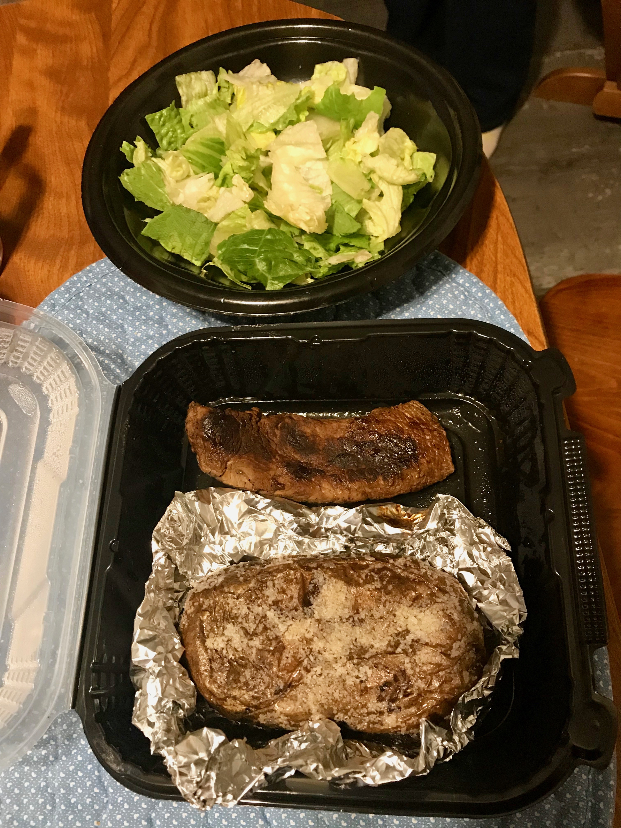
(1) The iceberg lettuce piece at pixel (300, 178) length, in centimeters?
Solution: about 5.5 cm
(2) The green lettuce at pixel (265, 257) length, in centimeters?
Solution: about 4.9 cm
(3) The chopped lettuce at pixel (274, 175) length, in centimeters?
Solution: about 16.7 cm
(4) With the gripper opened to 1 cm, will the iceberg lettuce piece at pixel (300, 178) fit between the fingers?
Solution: no
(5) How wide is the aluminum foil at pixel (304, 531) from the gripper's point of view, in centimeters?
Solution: about 18.4 cm
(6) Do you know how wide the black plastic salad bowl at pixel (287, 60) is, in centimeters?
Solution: about 20.6 cm
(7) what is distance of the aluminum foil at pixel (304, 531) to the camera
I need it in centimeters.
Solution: about 39.7 cm
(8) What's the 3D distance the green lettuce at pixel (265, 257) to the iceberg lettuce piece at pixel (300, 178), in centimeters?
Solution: about 4.9 cm
